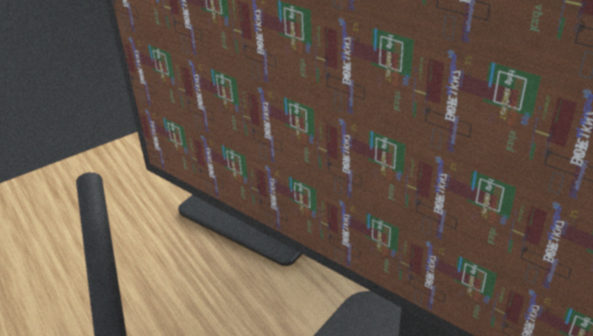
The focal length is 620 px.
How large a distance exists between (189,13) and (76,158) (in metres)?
0.430

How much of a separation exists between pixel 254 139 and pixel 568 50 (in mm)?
216

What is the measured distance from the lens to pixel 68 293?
591 millimetres

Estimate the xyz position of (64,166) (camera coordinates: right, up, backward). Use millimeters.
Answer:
(-275, 2, -746)

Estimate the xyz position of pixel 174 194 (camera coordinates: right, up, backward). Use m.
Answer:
(-0.136, -0.029, -0.697)

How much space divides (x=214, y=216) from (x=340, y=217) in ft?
0.926

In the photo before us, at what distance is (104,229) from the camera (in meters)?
0.494

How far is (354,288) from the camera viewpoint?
0.579 metres

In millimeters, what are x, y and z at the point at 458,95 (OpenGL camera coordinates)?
(76, 34, -291)

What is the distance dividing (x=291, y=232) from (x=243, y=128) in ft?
0.271

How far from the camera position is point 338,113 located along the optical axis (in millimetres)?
348

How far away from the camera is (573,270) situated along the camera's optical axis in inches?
11.87

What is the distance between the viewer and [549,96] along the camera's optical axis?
0.262 meters

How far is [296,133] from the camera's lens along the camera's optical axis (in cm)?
38.0

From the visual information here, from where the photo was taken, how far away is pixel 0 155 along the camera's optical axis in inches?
86.52

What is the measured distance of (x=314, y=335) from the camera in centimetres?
52.9
